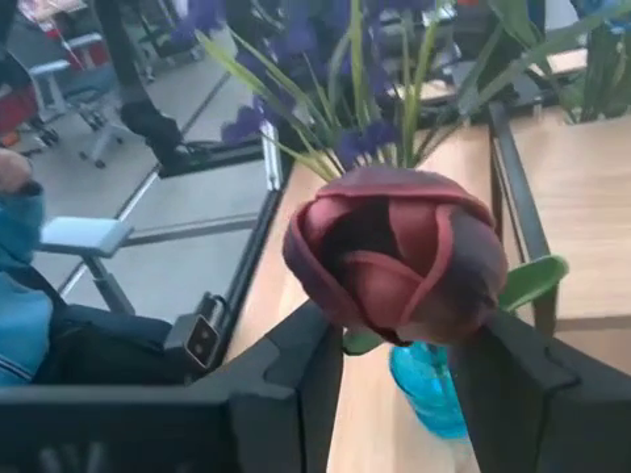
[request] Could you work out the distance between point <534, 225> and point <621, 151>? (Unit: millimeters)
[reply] 128 millimeters
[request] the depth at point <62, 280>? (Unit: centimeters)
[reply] 231.2 centimeters
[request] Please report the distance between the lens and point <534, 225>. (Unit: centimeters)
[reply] 22.9 centimeters
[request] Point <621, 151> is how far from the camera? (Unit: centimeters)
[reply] 28.8 centimeters
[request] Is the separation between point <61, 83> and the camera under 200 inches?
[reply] yes
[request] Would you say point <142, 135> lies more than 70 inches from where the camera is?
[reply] no
